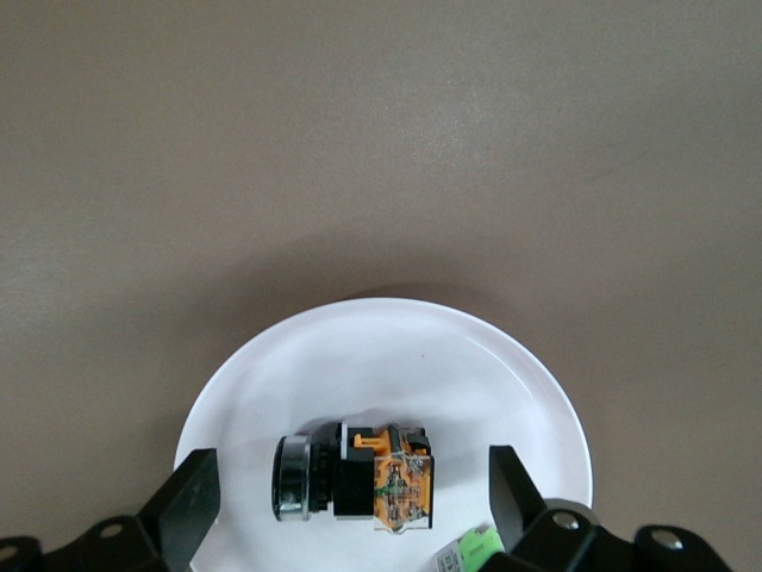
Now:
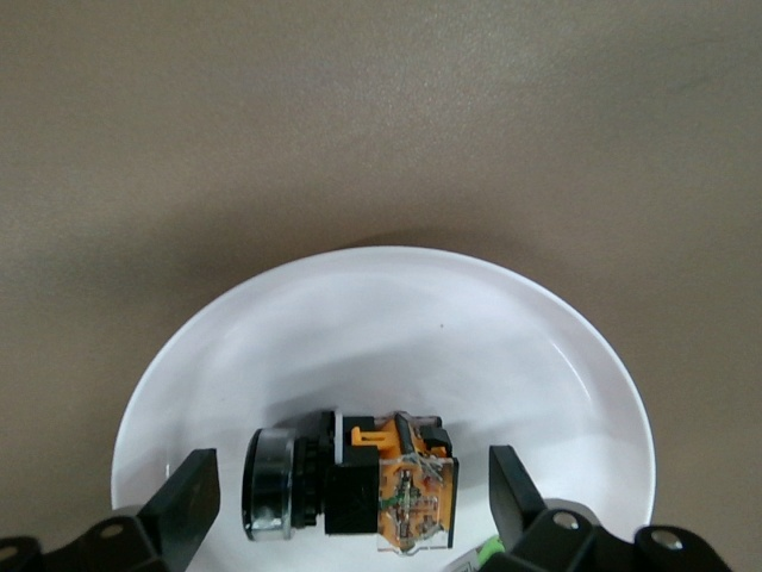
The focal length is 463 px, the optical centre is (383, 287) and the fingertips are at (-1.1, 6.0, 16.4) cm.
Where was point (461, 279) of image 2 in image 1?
[438, 321]
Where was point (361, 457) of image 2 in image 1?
[361, 455]
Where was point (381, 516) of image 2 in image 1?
[376, 501]
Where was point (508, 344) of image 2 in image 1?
[475, 371]
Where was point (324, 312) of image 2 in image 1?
[334, 347]
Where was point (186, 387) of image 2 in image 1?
[229, 405]
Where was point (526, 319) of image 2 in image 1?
[488, 351]
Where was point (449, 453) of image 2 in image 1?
[428, 453]
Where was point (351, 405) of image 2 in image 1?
[355, 419]
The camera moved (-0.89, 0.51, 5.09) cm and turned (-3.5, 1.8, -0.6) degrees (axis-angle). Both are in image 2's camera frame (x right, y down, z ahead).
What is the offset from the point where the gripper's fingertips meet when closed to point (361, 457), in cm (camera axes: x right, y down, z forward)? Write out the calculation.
Same point in image 1: (361, 455)
Lens distortion: small
With the camera's turn undone = (361, 455) rotated by (3.5, -1.8, 0.6) degrees = (345, 424)
Shift in y = 424 - 457 = -33 px
Pixels from centre = 424 - 287 = 137 px
Depth = (focal length × move down - pixels from centre × move ahead) / shift = (463 × 0.51 - 137 × 5.09) / (-33) = (236.13 - 697.33) / (-33) = -461.2 / (-33) = 14.0 cm
Right of the camera = (x - centre x) × depth / focal length = (361 - 383) × 14.0 / 463 = -0.7 cm
Down from the camera = (y - centre y) × depth / focal length = (457 - 287) × 14.0 / 463 = 5.1 cm
Offset = (right, down, depth) - fingertips = (-0.7, 5.1, 14.0) - (-1.1, 6.0, 16.4) = (0.4, -0.9, -2.4) cm
Between the fingers? maybe
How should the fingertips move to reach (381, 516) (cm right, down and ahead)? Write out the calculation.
Same point in image 1: (376, 501)
Lens distortion: small
With the camera's turn undone = (376, 501) rotated by (3.5, -1.8, 0.6) degrees = (360, 468)
Shift in y = 468 - 516 = -48 px
Pixels from centre = 468 - 287 = 181 px
Depth = (focal length × move down - pixels from centre × move ahead) / shift = (463 × 0.51 - 181 × 5.09) / (-48) = (236.13 - 921.29) / (-48) = -685.16 / (-48) = 14.3 cm
Right of the camera = (x - centre x) × depth / focal length = (381 - 383) × 14.3 / 463 = -0.1 cm
Down from the camera = (y - centre y) × depth / focal length = (516 - 287) × 14.3 / 463 = 7.1 cm
Offset = (right, down, depth) - fingertips = (-0.1, 7.1, 14.3) - (-1.1, 6.0, 16.4) = (1.0, 1.1, -2.1) cm
Between the fingers? yes
